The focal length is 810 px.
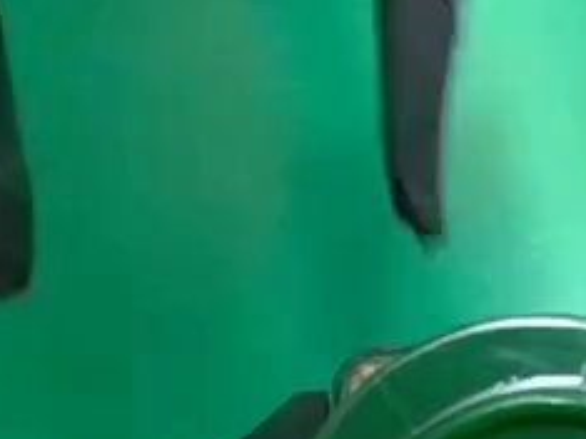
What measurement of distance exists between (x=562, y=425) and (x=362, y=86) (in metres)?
0.207

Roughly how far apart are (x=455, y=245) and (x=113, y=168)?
0.367ft

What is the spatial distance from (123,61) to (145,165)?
44 mm

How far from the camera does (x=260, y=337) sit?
0.758 feet

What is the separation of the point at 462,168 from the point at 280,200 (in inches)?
2.21

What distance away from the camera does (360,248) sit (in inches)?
9.37

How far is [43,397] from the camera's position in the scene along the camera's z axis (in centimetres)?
23.6

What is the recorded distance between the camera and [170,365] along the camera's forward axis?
23.3 cm

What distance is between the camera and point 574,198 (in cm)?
23.1

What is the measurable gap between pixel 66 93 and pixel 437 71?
0.618 ft

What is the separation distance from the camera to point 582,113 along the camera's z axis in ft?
0.802

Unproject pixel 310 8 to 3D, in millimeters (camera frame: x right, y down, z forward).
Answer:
(7, -71, 285)

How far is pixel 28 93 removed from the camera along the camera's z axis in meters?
0.291

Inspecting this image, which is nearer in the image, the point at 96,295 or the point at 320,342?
the point at 320,342

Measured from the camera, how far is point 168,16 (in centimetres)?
29.6

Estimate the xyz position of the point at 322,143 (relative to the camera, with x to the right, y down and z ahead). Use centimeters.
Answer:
(1.1, -2.3, 25.8)

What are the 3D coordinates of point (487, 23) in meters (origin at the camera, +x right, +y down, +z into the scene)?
(0.065, -0.065, 0.268)

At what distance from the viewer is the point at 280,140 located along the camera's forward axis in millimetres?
262

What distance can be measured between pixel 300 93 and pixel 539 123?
0.078 metres
